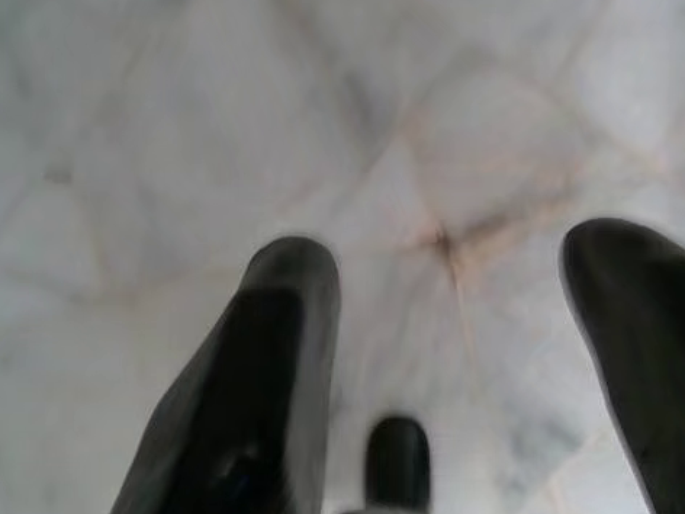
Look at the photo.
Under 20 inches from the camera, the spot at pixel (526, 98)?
nope
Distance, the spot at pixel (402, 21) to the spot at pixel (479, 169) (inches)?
About 8.3 inches apart.
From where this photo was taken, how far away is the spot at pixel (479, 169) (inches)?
Approximately 25.9 inches.
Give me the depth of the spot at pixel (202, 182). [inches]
27.7 inches, roughly.
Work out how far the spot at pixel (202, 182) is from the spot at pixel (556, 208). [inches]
Roughly 16.1 inches.
